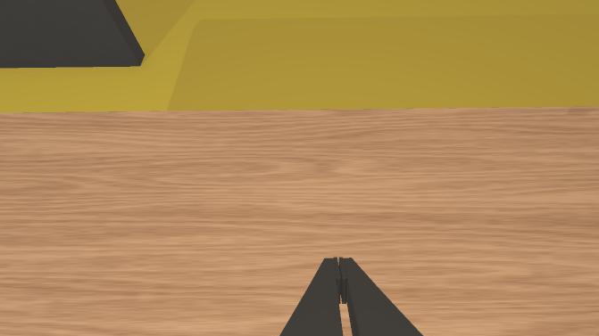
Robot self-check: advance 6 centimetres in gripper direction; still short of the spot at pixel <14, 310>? yes
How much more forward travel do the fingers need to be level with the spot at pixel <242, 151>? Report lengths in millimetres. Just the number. 208
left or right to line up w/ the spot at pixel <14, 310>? left
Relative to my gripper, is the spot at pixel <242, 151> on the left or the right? left
